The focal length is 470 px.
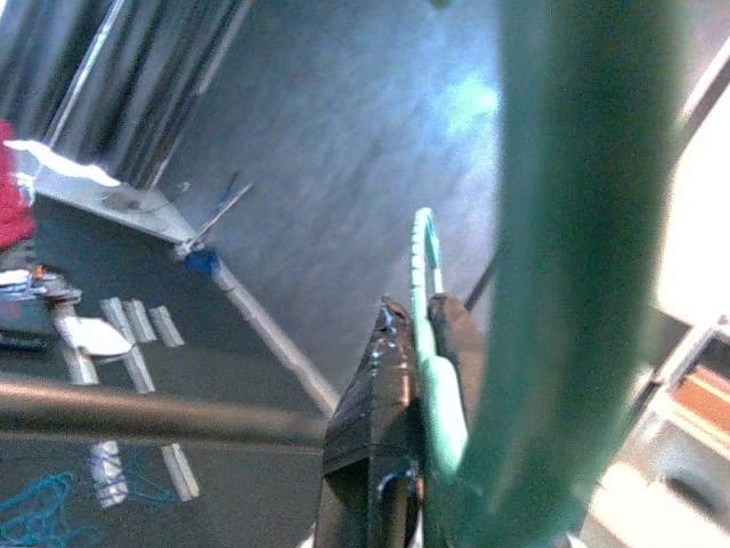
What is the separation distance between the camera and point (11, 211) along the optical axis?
3.624 feet

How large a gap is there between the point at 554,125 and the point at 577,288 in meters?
0.023

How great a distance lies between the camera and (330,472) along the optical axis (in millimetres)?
72

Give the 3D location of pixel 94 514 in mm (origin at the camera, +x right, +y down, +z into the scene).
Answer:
(-596, 512, 1002)

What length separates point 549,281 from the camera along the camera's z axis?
2.59 inches

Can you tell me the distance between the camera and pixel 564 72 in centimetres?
6.4

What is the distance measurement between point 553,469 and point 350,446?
3.0 cm

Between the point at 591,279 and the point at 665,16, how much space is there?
0.124 feet

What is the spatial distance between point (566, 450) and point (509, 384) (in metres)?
0.012

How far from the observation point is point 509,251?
6.8 centimetres

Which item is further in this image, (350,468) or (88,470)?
(88,470)

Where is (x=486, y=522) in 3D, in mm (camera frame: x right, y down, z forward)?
(17, 36, 68)

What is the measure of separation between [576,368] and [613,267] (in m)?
0.015

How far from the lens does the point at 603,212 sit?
0.064 metres

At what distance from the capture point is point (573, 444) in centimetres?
6.8

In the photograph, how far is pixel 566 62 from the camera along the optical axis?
2.52 inches

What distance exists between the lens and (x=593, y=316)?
0.215ft

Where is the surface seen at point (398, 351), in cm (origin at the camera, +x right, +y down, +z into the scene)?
(0.5, 1.3, 8.4)

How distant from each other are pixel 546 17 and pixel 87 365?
63.66 inches

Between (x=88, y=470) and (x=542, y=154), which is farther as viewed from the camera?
(x=88, y=470)
